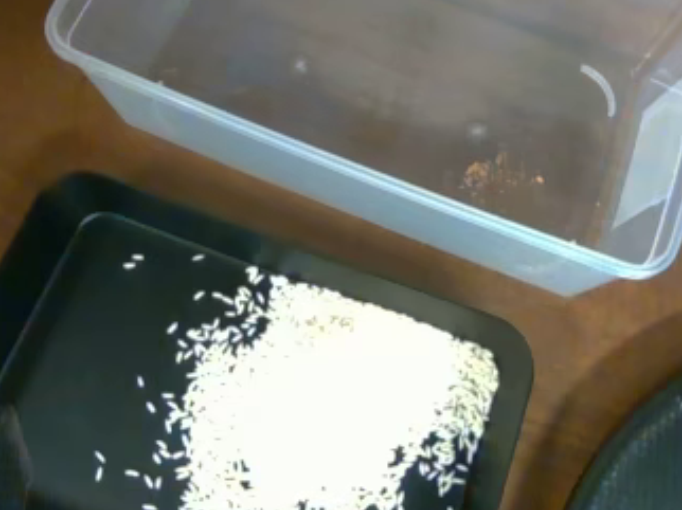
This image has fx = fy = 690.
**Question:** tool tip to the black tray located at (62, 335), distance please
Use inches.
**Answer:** 12.7

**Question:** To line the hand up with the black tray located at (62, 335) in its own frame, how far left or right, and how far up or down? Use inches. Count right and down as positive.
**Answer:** [-6.4, 6.3]

